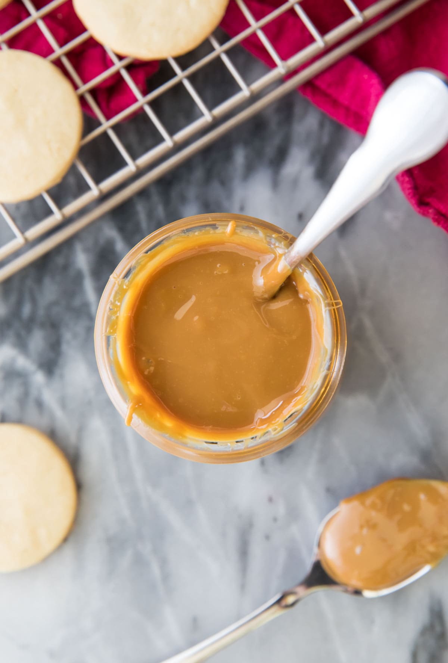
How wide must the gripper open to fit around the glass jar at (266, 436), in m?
0.077 metres.
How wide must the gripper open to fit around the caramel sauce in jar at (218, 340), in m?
0.074 metres.
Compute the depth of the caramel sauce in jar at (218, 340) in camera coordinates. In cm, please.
26.4 centimetres.
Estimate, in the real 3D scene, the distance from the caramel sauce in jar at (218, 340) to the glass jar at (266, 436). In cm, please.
3.3 centimetres.
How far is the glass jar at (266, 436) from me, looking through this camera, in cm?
27.0 centimetres.
